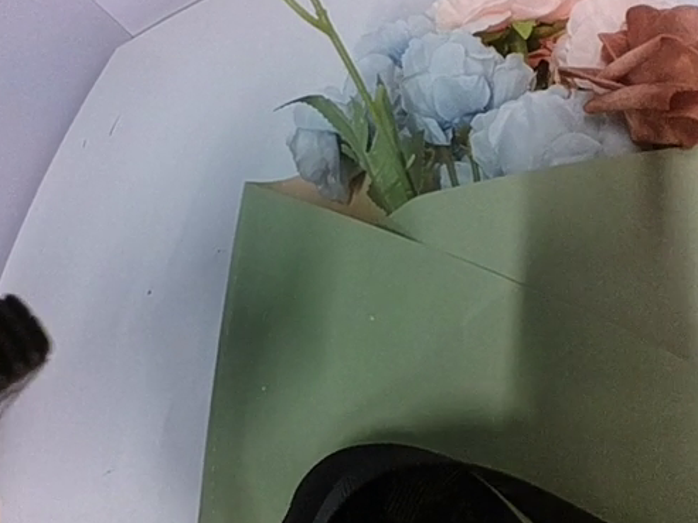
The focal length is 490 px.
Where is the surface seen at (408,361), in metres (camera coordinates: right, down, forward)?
(0.015, 0.026, 0.123)

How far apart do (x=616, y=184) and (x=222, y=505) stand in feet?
0.54

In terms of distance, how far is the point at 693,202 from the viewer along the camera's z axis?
0.358ft

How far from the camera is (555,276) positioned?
112mm

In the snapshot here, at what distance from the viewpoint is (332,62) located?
0.31 meters

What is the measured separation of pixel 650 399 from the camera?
0.09m

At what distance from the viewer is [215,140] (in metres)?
0.34

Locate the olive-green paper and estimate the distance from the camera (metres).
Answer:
(484, 338), 0.113 metres

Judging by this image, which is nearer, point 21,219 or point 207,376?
point 207,376

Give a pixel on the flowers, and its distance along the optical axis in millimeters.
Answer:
(540, 69), 166 millimeters

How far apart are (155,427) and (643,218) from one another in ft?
0.82

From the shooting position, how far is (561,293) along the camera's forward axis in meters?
0.11

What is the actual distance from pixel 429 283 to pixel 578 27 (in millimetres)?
108

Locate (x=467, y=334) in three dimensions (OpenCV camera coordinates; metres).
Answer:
(0.029, 0.018, 0.116)

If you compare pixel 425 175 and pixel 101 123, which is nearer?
pixel 425 175

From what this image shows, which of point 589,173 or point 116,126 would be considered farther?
point 116,126

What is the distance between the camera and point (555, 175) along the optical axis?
0.12m

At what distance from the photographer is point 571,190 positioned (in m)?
0.12

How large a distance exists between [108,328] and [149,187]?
117mm
